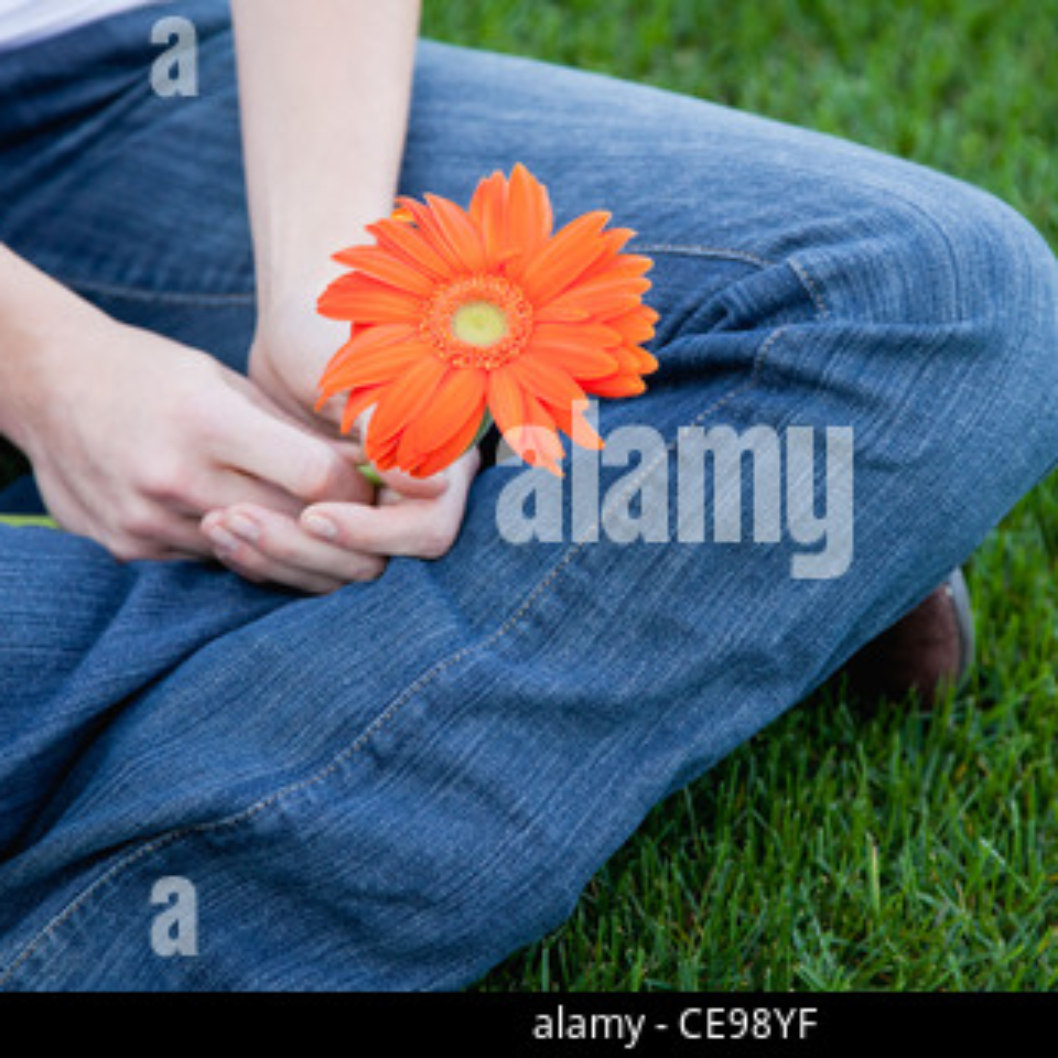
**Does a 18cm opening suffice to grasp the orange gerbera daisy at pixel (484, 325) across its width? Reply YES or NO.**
YES

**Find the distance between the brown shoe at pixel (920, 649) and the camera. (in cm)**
98.1cm

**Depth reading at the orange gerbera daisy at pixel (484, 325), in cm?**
70.5cm

